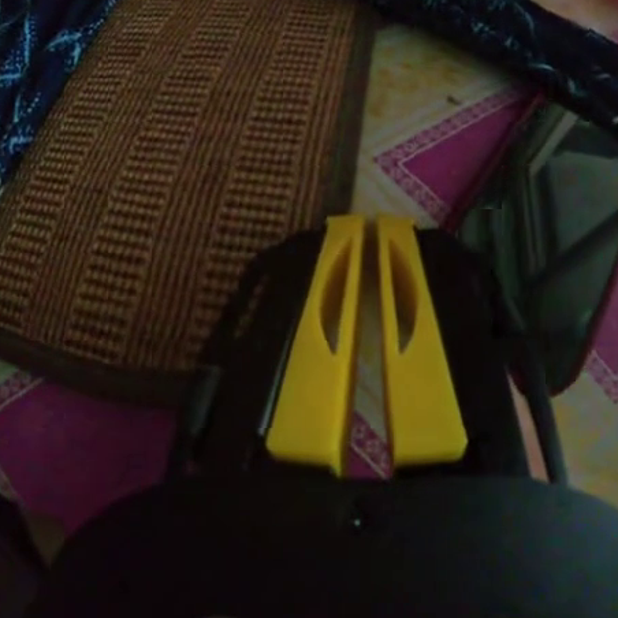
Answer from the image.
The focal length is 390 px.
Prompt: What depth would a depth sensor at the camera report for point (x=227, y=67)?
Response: 10.4in.

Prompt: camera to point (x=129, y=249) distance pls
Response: 9.3in.

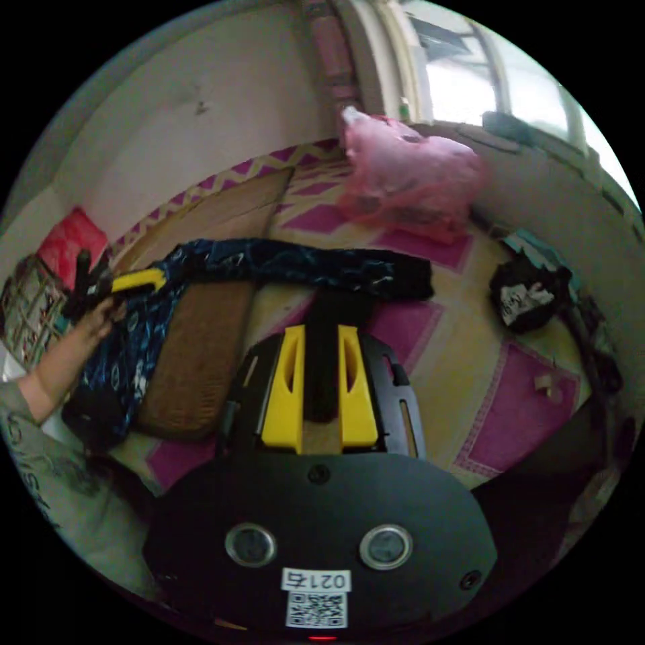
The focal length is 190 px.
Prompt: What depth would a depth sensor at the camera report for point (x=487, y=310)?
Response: 11.6in.

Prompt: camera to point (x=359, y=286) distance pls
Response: 13.3in.

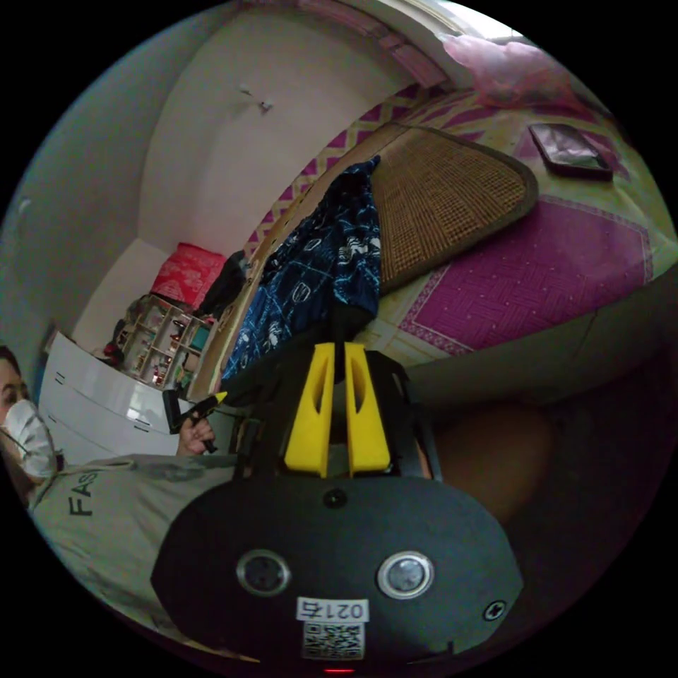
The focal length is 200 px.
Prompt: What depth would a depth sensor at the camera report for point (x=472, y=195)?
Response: 8.8in.

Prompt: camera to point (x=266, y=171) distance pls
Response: 72.2in.

